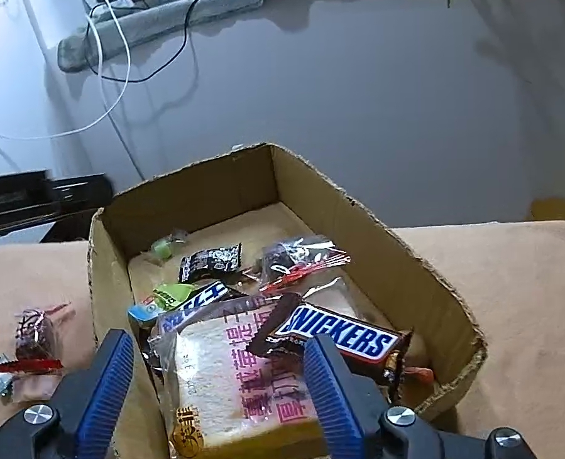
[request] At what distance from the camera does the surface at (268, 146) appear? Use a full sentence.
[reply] Seen from the camera, the surface at (268, 146) lies at a depth of 33.7 centimeters.
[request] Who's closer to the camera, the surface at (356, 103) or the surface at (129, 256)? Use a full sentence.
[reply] Between the surface at (356, 103) and the surface at (129, 256), the one closer to the camera is the surface at (129, 256).
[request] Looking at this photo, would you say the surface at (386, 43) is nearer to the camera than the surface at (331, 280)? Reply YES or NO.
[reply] NO
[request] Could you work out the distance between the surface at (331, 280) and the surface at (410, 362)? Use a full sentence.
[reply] Measured in 3D, the distance from the surface at (331, 280) to the surface at (410, 362) is 6.5 centimeters.
